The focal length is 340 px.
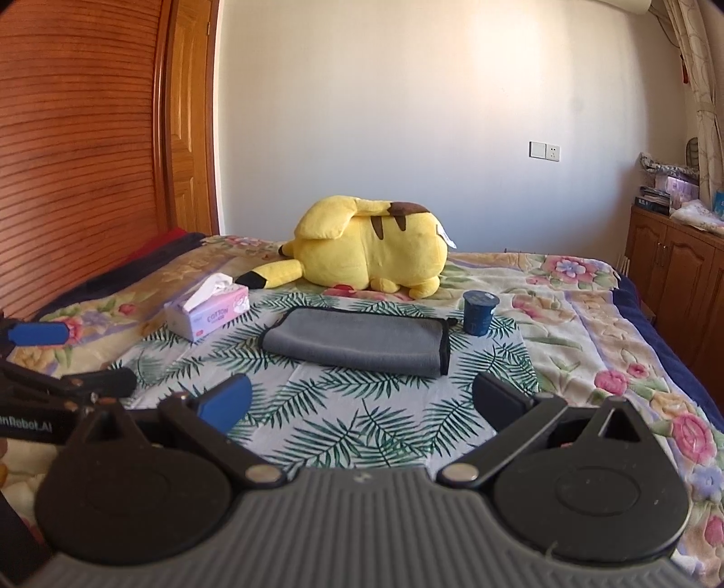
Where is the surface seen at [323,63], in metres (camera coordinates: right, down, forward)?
(-0.224, -1.293, 1.516)

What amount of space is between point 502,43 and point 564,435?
6.270ft

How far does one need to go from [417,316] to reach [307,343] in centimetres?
23.9

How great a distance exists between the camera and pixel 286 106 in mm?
1659

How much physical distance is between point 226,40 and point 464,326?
2.221 metres

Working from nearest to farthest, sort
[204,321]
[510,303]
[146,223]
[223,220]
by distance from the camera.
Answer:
[204,321] < [510,303] < [146,223] < [223,220]

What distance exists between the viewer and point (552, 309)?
0.715m

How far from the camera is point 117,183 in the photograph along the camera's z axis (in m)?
0.748

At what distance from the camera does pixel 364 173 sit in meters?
1.725

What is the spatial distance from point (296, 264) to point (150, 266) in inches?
17.52

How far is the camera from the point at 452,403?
0.417 meters

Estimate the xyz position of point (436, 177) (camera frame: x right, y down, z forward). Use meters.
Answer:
(0.374, -0.623, 1.638)

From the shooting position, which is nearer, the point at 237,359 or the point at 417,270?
the point at 237,359

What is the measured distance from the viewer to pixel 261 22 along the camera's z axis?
4.789ft

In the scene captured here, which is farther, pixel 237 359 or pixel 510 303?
pixel 510 303

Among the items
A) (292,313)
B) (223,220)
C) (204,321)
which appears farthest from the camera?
(223,220)

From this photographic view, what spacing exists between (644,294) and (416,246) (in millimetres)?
1384

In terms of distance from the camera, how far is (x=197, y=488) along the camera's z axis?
48 mm

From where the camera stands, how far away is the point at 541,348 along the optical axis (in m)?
0.570

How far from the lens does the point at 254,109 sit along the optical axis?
1706 millimetres

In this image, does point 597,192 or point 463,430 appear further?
point 597,192

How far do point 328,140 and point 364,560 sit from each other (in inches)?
74.63

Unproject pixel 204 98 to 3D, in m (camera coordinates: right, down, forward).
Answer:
(-0.978, -1.221, 1.619)
